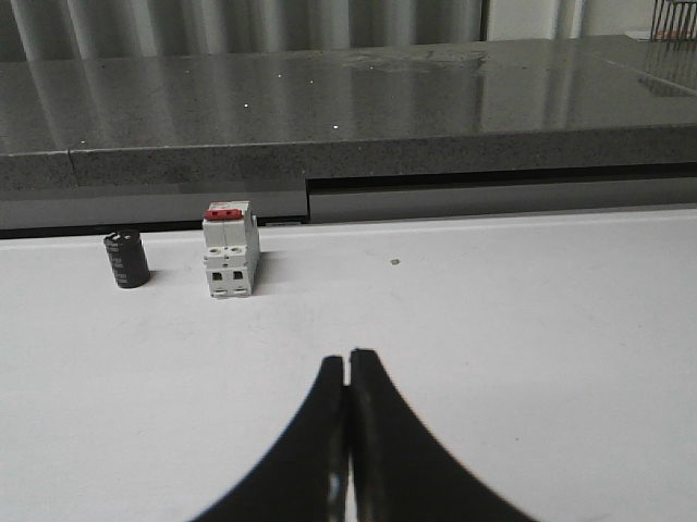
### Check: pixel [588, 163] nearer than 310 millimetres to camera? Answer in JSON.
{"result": false}

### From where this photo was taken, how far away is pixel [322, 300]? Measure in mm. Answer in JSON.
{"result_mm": 456}

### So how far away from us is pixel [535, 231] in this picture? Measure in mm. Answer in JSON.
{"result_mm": 550}

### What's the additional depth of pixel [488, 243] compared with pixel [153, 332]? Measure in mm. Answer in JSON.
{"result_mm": 106}

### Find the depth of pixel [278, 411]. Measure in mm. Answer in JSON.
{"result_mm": 349}

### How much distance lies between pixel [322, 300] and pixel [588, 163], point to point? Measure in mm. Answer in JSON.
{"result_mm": 303}

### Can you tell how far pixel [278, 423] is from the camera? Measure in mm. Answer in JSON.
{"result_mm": 340}

